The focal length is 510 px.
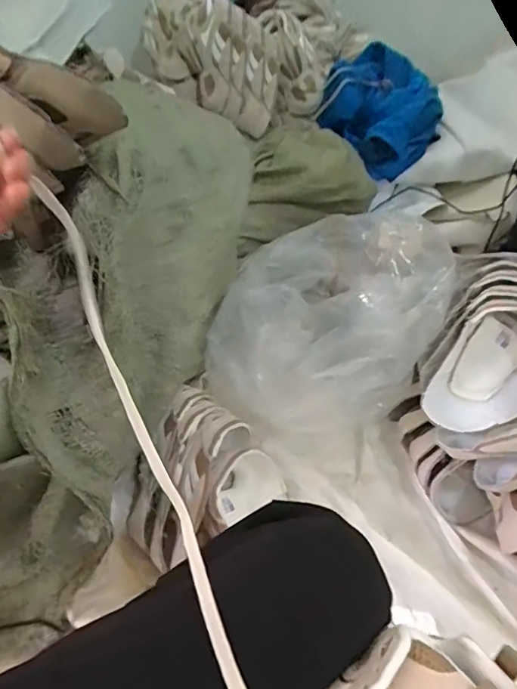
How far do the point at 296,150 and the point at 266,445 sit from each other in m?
0.62

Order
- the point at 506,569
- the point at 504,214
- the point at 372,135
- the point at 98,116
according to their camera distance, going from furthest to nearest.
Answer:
the point at 372,135, the point at 504,214, the point at 506,569, the point at 98,116

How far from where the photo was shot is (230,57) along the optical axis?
111.1 cm

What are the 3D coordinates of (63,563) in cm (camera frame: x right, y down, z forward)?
(-25.0, 28.1, 65.5)

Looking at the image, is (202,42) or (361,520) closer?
(361,520)

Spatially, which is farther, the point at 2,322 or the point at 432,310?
the point at 432,310

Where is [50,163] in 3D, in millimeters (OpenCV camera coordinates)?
(-182, -158, 446)

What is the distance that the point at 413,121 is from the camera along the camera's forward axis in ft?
4.03

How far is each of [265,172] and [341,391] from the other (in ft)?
1.66

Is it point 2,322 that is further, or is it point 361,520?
point 361,520

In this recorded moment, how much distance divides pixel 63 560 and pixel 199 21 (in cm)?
106.7

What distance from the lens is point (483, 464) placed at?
70.2cm

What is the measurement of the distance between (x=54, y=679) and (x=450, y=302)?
26.82 inches

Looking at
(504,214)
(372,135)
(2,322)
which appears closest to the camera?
(2,322)

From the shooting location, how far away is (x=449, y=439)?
2.439 ft

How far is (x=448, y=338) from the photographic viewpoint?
753 mm

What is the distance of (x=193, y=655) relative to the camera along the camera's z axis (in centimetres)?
32.8

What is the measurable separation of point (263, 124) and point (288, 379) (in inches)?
28.86

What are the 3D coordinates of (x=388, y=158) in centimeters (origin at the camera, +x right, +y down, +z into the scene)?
(30.9, -44.4, 121.9)

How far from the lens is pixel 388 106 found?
1241mm

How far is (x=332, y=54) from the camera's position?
1.37 meters

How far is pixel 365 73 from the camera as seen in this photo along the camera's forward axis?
1296mm

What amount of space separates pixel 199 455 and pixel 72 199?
1.160ft
